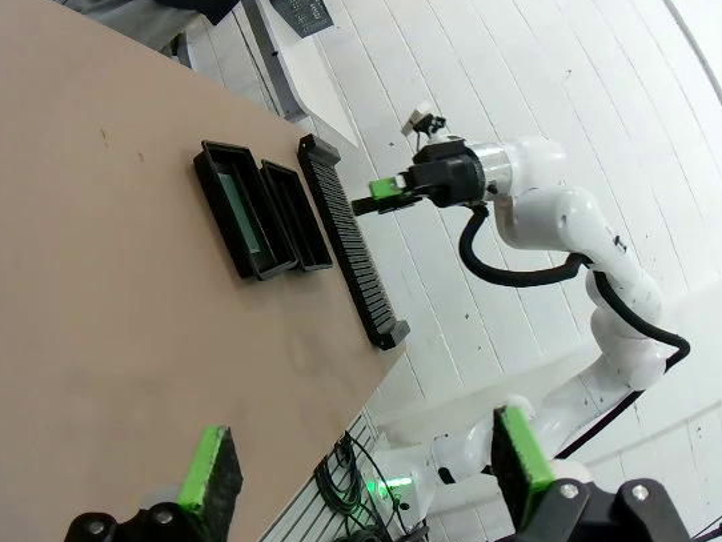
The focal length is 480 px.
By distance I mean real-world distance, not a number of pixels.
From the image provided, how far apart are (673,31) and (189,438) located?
2.53 metres

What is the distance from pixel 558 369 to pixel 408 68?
5.077ft

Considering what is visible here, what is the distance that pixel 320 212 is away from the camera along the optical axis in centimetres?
98.3

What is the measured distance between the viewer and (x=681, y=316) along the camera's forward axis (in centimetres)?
183.2

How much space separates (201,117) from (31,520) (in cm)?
56.4

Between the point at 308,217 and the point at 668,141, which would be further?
the point at 668,141

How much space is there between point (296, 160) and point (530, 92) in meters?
1.49

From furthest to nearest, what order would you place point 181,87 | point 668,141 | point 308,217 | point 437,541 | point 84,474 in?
point 437,541
point 668,141
point 308,217
point 181,87
point 84,474

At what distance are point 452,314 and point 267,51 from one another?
53.45 inches

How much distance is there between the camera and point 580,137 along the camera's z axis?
194.9cm

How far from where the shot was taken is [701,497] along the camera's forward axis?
180.5 cm

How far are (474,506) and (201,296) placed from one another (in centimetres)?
203.5

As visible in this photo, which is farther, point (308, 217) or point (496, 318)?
point (496, 318)

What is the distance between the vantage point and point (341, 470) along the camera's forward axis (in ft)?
3.04

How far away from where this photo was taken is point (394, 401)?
2.17m

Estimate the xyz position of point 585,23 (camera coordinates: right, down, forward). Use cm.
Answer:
(105.1, -118.1, 190.2)

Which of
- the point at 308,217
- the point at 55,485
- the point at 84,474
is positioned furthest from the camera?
the point at 308,217

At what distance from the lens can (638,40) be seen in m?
1.83

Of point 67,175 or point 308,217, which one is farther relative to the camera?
point 308,217

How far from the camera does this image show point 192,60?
243.2 cm

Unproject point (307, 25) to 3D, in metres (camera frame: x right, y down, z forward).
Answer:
(-0.194, -0.855, 1.530)

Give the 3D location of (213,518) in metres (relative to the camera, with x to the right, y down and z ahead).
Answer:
(-0.038, 0.063, 0.108)

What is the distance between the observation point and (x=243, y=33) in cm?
234.2
